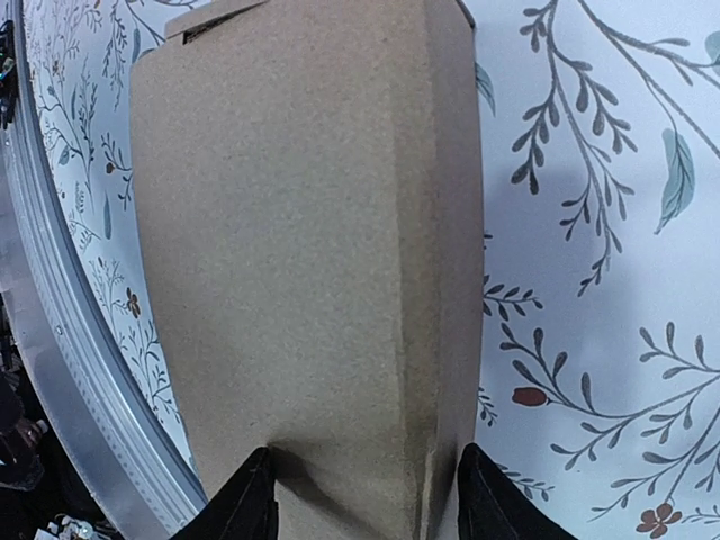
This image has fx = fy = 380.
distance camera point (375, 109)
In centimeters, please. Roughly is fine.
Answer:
About 6 cm.
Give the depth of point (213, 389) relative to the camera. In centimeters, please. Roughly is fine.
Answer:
Maybe 10 cm.
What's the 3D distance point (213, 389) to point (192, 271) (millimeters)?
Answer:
33 mm
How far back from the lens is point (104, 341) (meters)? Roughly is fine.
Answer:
Close to 0.27 m.
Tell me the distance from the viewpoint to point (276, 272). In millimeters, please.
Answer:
About 77 mm.
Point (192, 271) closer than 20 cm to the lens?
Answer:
Yes
